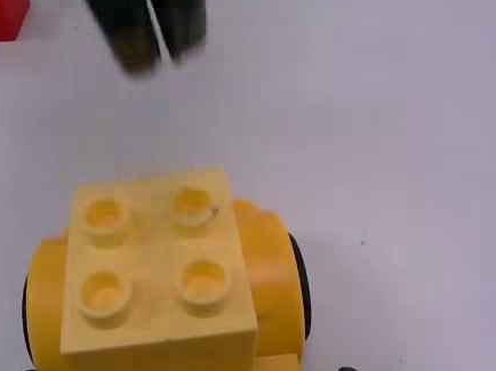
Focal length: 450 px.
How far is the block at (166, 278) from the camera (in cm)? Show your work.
Physical size ~ 3.2 cm
Endpoints: (64, 290), (244, 270)
Apparent size = sqrt((244 - 64)**2 + (290 - 270)**2) = 181 px
Distance = focal length * physical size / apparent size = 450 * 3.2 / 181 = 8.0 cm
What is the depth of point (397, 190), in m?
0.14
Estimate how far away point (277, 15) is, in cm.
19.5
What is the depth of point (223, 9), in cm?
20.1
